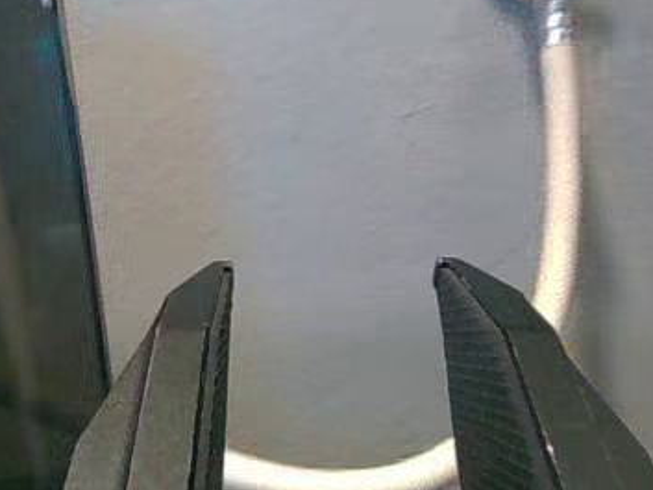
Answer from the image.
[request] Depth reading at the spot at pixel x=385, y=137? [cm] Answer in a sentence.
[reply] Its depth is about 45.4 centimetres.
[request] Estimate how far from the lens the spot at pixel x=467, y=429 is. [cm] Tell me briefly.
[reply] 9.7 centimetres or so.
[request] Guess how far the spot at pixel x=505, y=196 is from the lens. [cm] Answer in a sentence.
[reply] It's 47.2 centimetres away.
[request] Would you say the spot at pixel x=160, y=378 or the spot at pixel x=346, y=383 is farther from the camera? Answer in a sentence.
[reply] The spot at pixel x=346, y=383 is farther.
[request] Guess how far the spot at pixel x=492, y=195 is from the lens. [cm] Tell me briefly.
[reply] Roughly 47.1 centimetres from the viewpoint.
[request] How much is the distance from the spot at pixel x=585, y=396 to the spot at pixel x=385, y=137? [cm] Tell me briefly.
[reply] 38.2 centimetres or so.
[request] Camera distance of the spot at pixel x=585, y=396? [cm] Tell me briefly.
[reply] Close to 8.1 centimetres.
